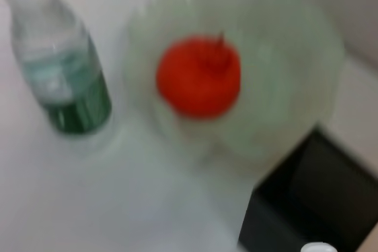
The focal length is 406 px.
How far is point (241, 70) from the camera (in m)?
0.46
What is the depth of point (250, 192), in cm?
39.1
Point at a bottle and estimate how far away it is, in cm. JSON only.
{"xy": [59, 77], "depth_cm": 31.5}
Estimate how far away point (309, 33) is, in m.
0.45
